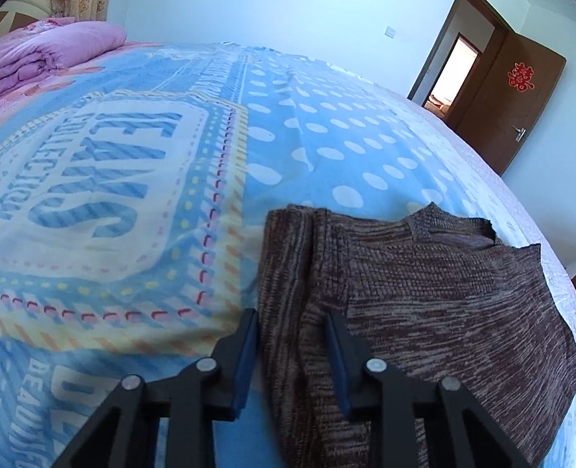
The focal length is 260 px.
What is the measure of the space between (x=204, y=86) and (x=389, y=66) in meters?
2.056

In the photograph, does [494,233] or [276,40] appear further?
[276,40]

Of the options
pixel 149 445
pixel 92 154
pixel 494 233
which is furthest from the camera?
pixel 494 233

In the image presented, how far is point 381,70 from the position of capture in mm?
1696

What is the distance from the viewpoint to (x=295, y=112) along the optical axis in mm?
320

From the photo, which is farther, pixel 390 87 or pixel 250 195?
pixel 390 87

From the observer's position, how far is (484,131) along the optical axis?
68.94 inches

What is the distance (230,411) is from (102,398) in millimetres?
57

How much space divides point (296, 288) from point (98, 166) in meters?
0.170

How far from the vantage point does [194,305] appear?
4.14 inches

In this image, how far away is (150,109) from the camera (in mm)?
224

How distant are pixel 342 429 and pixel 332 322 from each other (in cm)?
5.0

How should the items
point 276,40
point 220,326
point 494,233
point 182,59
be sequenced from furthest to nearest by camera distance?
point 276,40 > point 182,59 > point 494,233 > point 220,326

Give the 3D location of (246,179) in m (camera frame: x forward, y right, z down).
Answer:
(0.181, -0.030, -0.040)

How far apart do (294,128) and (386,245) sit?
176mm

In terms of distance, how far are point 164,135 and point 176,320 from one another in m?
0.169

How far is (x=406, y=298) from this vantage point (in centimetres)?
14.6

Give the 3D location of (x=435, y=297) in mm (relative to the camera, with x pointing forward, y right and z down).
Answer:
(155, 105, 43)

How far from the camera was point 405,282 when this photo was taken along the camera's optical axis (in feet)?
0.511

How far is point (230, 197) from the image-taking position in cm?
16.2

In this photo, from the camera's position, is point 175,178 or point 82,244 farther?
point 175,178

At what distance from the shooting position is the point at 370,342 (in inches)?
4.64

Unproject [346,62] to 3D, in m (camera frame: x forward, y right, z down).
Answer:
(1.634, 0.456, -1.372)
